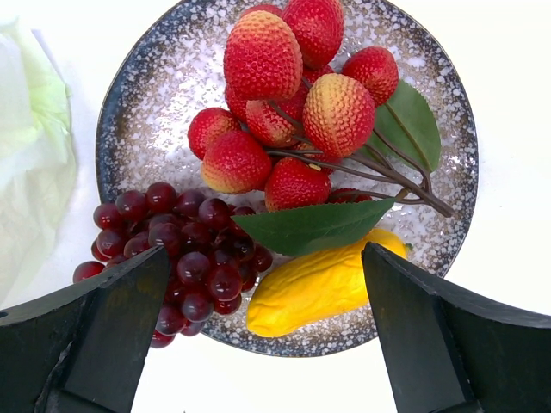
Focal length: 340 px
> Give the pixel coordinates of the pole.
no pole in view
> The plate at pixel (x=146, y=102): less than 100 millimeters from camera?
nope
